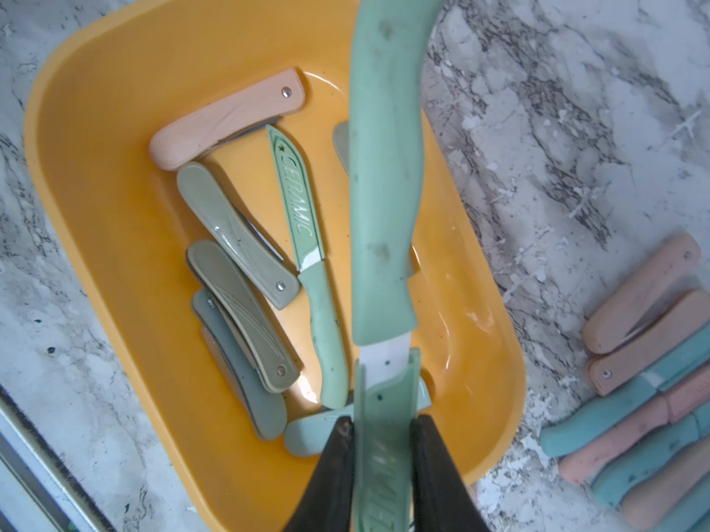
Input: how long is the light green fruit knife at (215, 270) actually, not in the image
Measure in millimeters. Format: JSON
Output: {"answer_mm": 98}
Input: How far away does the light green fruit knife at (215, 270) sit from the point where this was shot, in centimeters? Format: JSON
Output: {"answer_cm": 17.6}
